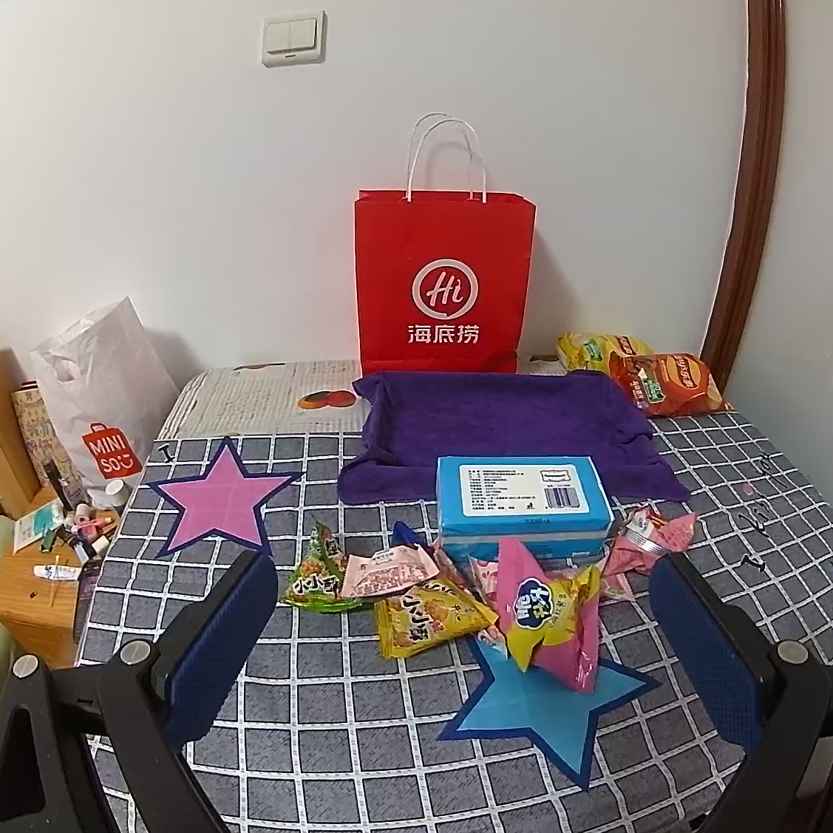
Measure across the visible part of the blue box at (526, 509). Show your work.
Actual span ≈ 15.8 cm
Edges: (437, 509), (610, 509)
Span in pixels = 610 - 437 = 173 px
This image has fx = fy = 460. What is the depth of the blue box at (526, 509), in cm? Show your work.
Distance = focal length * actual span / span in pixels = 460 * 15.8 / 173 = 42.0 cm
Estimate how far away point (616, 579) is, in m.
0.382
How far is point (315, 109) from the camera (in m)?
0.495
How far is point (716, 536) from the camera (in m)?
0.440
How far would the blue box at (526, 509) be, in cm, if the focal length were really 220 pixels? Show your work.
Distance = focal length * actual span / span in pixels = 220 * 15.8 / 173 = 20.1 cm
